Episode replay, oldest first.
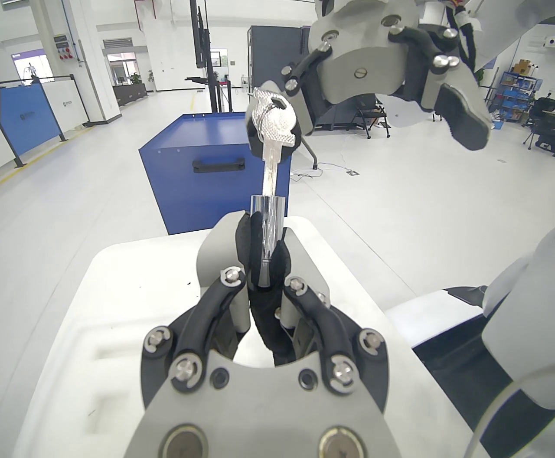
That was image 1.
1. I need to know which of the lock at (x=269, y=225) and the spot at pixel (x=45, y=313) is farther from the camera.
The spot at pixel (x=45, y=313)
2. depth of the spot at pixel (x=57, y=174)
2533 mm
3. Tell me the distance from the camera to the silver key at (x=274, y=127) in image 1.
117 mm
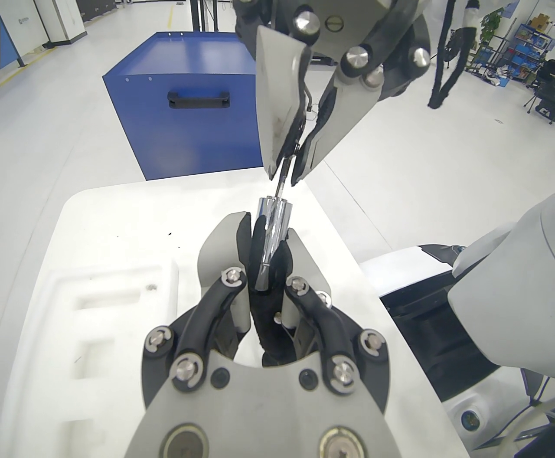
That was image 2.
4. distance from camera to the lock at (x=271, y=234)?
115 mm
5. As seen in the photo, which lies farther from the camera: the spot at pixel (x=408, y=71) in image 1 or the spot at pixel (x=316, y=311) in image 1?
The spot at pixel (x=408, y=71) in image 1
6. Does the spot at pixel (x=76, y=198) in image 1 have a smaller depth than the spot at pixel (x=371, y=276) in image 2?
No
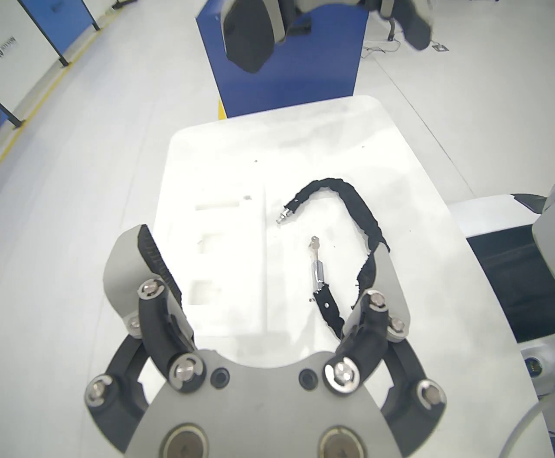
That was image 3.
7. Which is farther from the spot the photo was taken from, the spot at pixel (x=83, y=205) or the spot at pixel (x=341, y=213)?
The spot at pixel (x=83, y=205)
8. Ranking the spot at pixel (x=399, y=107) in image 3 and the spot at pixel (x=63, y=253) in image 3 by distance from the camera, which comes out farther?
The spot at pixel (x=399, y=107) in image 3
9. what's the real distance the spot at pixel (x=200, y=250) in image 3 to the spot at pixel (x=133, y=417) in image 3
334 mm
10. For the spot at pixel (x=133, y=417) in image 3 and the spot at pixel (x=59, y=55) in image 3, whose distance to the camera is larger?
The spot at pixel (x=59, y=55) in image 3
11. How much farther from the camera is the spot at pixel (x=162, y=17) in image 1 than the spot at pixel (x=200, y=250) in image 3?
4420 mm
